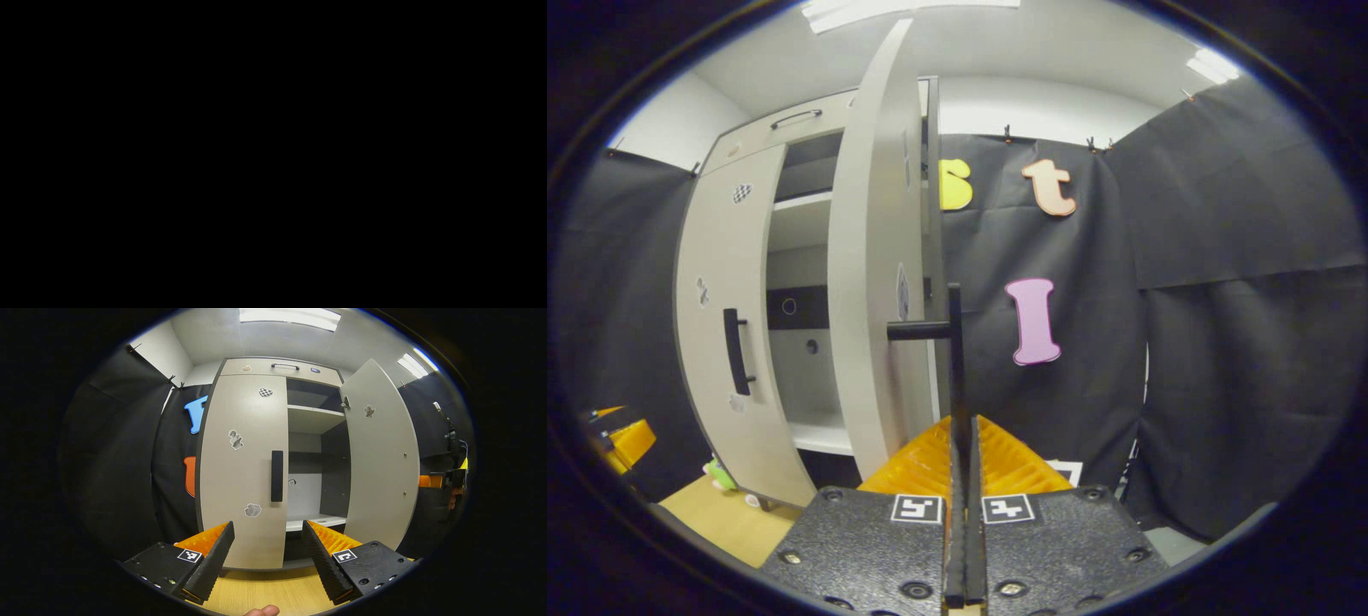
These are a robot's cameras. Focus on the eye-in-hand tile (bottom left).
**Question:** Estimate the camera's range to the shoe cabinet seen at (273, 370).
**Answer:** The shoe cabinet seen at (273, 370) sits about 0.381 metres away.

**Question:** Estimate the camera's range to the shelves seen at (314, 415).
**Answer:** The shelves seen at (314, 415) sits about 0.422 metres away.

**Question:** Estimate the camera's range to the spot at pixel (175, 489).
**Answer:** The spot at pixel (175, 489) sits about 0.639 metres away.

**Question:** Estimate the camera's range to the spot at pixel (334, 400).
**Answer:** The spot at pixel (334, 400) sits about 0.459 metres away.

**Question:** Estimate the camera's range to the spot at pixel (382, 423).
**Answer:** The spot at pixel (382, 423) sits about 0.239 metres away.

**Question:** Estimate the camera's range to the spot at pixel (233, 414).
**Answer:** The spot at pixel (233, 414) sits about 0.343 metres away.

